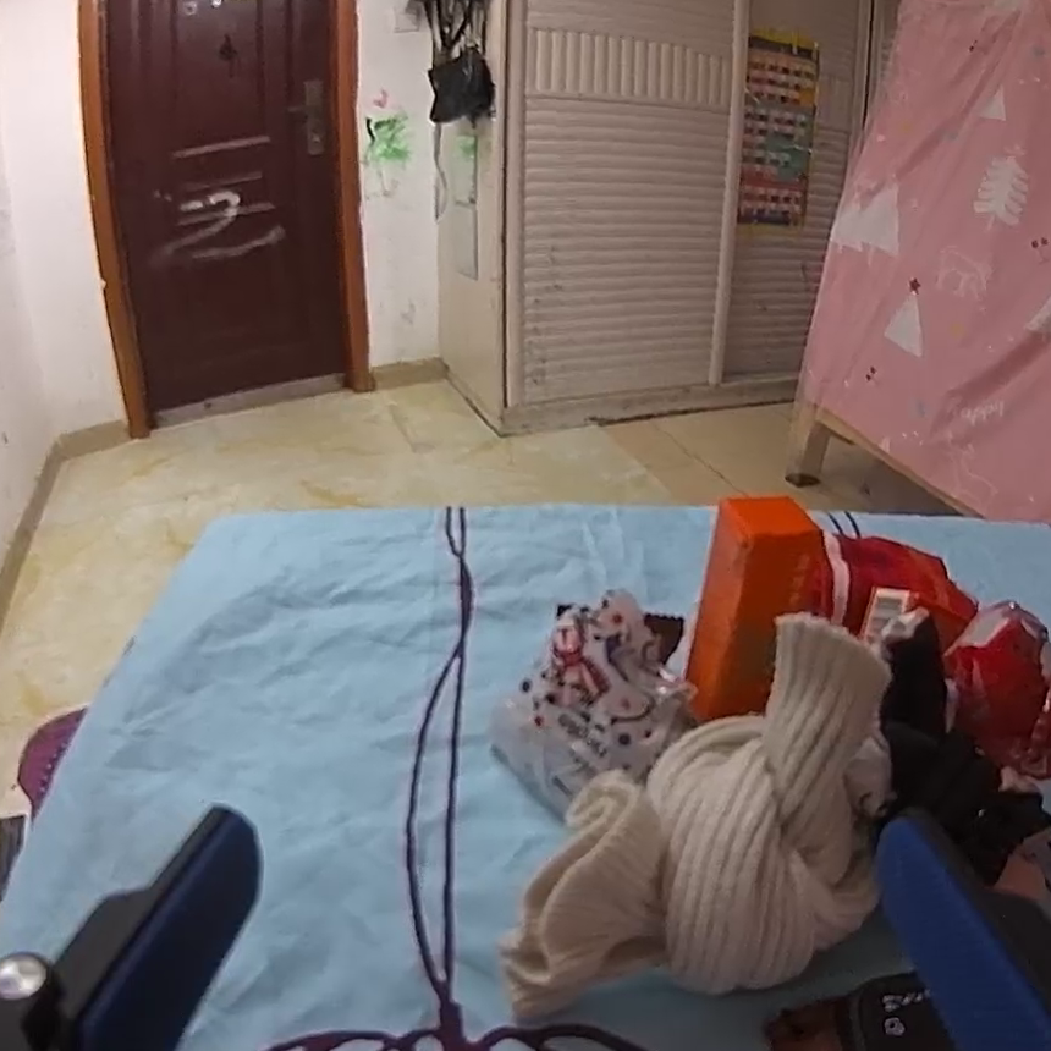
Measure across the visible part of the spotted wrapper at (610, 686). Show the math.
True span ≈ 7.2 cm
Endpoints: (540, 796), (654, 618)
Span in pixels = √((654 − 540)² + (796 − 618)²) = 211 px
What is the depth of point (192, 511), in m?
1.886
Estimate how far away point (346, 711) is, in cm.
26.9
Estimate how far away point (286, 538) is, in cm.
35.9
